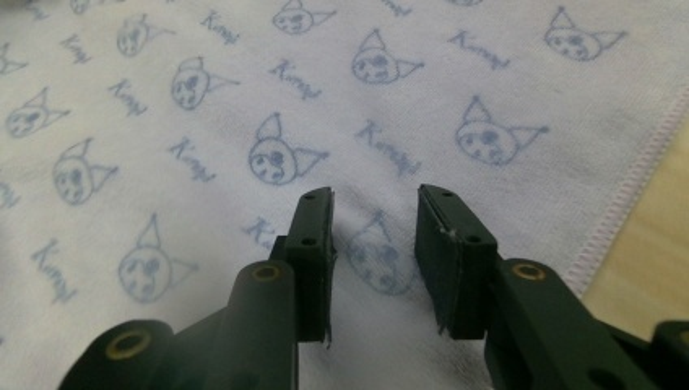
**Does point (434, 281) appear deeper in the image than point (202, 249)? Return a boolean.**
False

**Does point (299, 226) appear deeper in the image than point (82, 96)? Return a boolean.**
False

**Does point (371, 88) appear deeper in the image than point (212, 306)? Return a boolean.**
True

